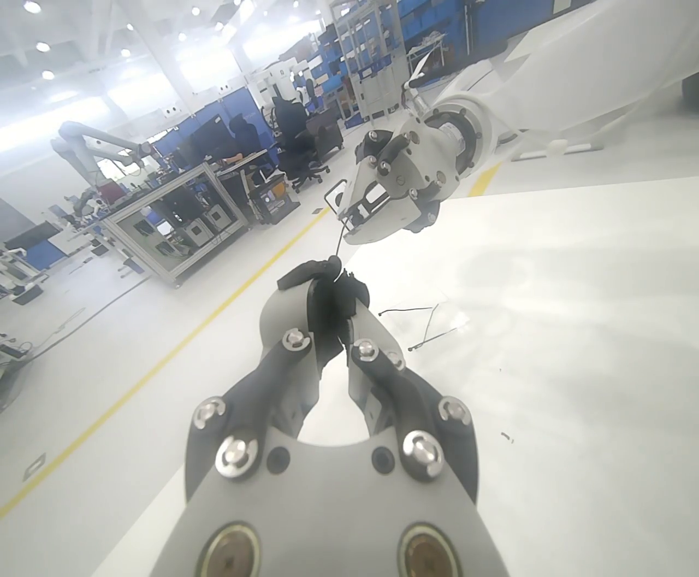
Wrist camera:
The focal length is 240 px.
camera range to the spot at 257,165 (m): 3.3
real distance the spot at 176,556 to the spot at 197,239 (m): 3.3
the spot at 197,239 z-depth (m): 2.9
